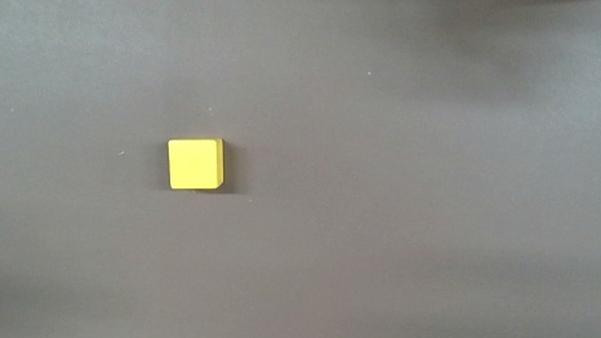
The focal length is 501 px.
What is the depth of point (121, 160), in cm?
56.4
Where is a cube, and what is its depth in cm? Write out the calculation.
Position in the image: (197, 164)
Opposite edges: (168, 164), (224, 164)
Size in the image = 224 − 168 = 56 px
Physical size ≈ 5.7 cm
Depth = focal length × physical size ÷ size in the image = 501 × 5.7 ÷ 56 = 51.0 cm
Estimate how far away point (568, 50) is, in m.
0.510
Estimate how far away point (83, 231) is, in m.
0.587
